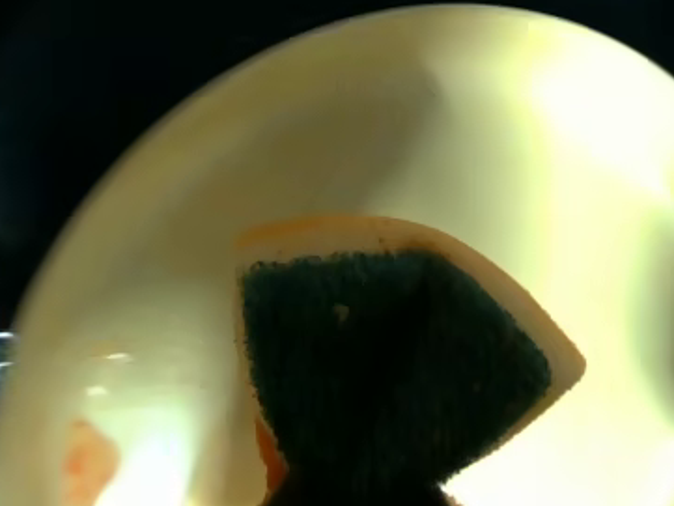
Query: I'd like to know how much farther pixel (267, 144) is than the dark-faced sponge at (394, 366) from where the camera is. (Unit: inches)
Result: 1.5 inches.
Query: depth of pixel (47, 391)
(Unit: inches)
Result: 4.5 inches.
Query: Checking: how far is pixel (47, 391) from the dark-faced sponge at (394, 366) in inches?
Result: 2.8 inches.
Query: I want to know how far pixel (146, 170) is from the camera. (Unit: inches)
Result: 4.5 inches.
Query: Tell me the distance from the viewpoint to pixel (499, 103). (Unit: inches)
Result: 5.2 inches.
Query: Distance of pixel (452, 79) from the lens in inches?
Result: 5.0 inches.
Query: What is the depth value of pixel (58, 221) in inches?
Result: 4.5 inches.
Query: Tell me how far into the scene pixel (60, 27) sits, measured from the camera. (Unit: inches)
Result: 4.4 inches.
